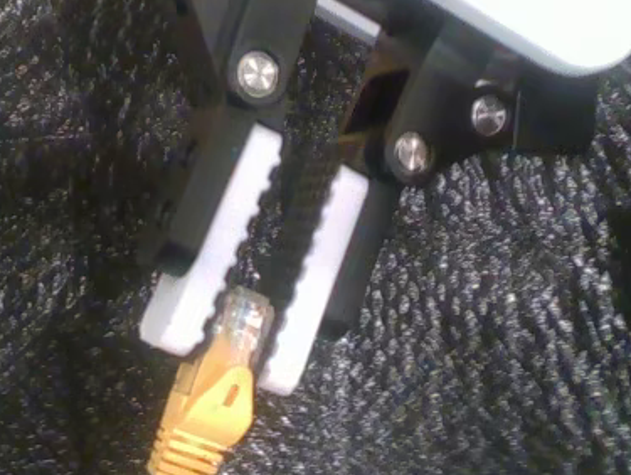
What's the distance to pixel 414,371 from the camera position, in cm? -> About 47.5 cm from the camera.
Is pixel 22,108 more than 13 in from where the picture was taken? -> yes
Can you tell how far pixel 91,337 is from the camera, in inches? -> I'd say 17.6 in.
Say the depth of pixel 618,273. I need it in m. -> Estimated at 0.509 m.
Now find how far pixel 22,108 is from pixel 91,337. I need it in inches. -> About 4.3 in.
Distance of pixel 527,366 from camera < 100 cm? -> yes
